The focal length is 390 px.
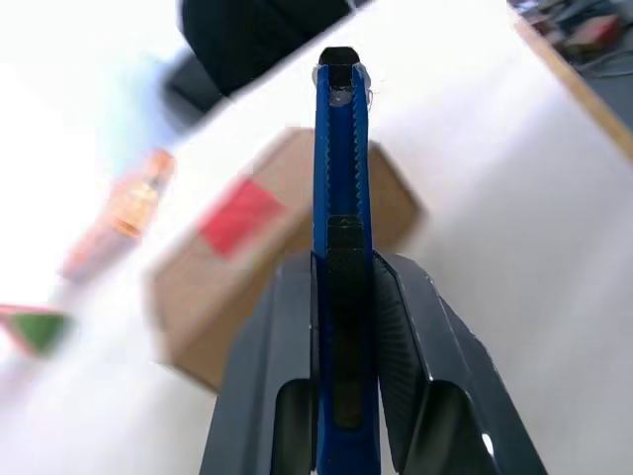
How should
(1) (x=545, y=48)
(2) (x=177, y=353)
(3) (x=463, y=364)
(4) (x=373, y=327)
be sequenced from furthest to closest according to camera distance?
(1) (x=545, y=48)
(2) (x=177, y=353)
(4) (x=373, y=327)
(3) (x=463, y=364)

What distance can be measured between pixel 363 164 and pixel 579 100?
0.754 ft

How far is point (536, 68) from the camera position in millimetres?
297

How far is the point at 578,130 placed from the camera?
0.757 feet

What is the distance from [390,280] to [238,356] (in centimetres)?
3.3

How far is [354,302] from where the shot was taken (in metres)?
0.083

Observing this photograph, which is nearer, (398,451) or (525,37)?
(398,451)

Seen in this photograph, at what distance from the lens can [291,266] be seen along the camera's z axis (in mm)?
83

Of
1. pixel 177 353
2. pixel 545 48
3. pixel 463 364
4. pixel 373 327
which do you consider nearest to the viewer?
pixel 463 364

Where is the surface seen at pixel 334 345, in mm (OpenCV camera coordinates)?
(4, 22, 81)

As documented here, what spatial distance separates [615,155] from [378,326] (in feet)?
0.659

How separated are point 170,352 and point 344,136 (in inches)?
6.27

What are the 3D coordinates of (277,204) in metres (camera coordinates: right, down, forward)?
(-0.022, -0.020, 0.233)

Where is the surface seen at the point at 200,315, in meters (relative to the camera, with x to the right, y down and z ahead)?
(-0.062, 0.041, 0.209)

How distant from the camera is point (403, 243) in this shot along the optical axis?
240mm

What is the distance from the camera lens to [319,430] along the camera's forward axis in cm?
8.0

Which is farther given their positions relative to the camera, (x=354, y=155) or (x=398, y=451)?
(x=354, y=155)

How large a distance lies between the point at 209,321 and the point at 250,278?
0.031m

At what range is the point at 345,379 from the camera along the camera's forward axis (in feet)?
0.265

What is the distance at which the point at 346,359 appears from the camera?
8.1 centimetres

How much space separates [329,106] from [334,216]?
0.033 meters

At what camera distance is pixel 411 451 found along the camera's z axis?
0.207 feet
